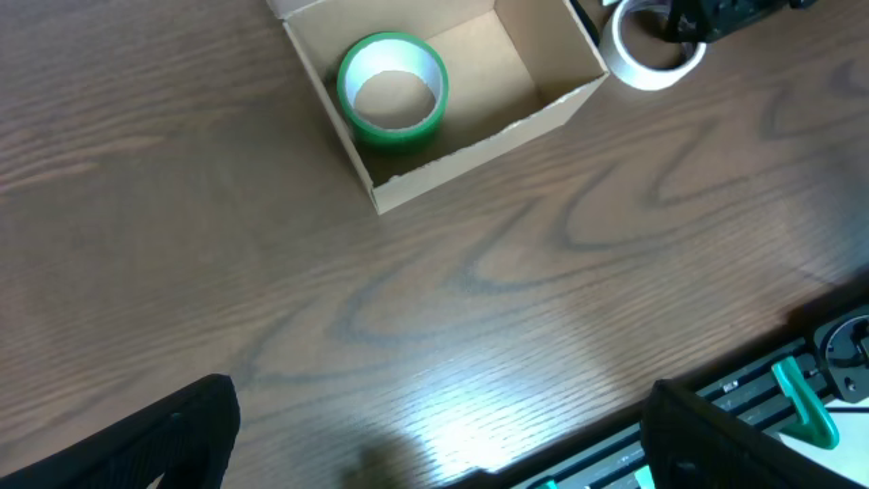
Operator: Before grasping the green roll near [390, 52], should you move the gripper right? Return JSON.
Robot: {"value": false}
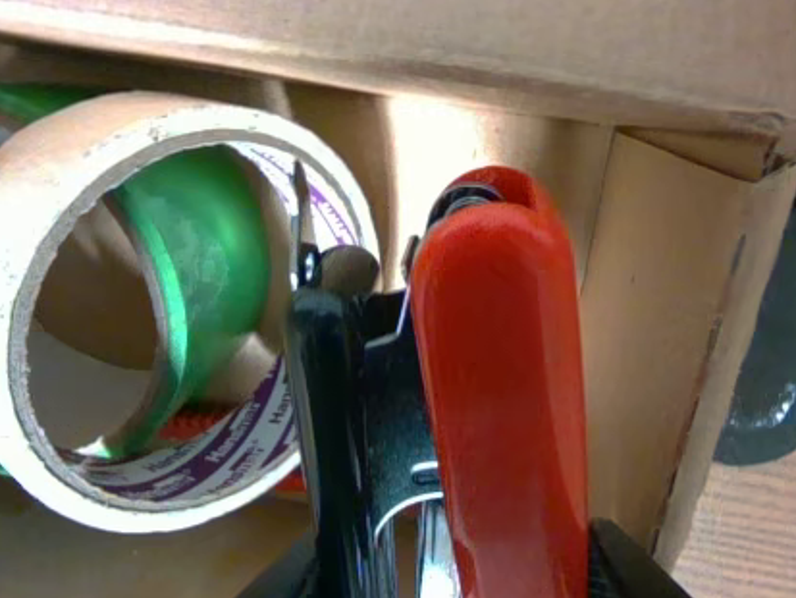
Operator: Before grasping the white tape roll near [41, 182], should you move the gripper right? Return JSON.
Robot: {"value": false}
